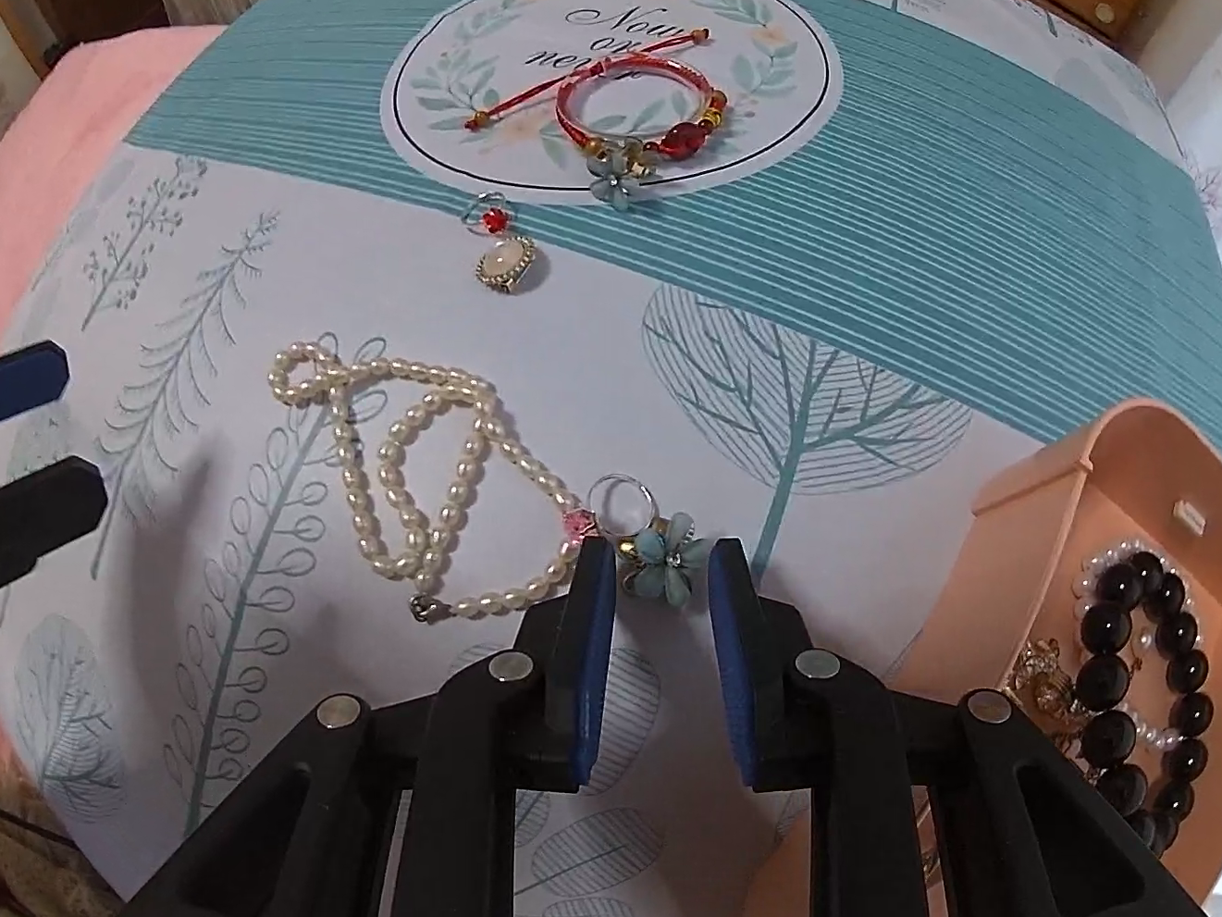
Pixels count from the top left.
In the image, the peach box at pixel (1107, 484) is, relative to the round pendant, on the right.
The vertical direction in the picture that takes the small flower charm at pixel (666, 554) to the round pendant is up.
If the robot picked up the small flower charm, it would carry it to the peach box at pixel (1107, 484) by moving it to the right in the frame.
